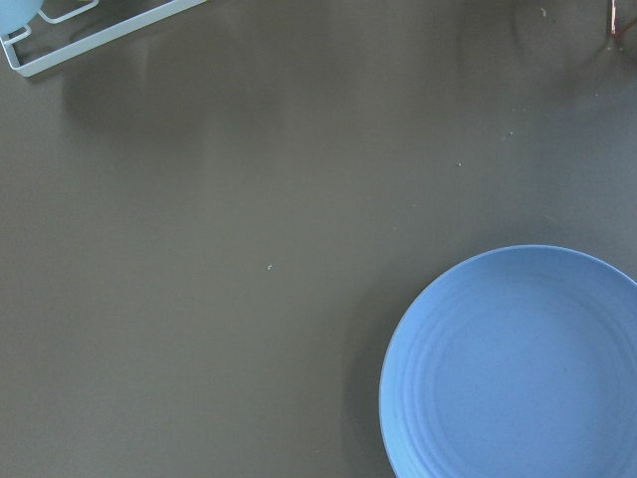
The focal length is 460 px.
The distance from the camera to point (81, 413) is 35.7 centimetres.
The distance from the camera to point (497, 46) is 37.8 centimetres.
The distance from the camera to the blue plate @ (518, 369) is 35.5 centimetres.
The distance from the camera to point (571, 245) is 36.6 centimetres.
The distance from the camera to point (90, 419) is 35.7 centimetres.
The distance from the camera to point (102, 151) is 37.3 centimetres.
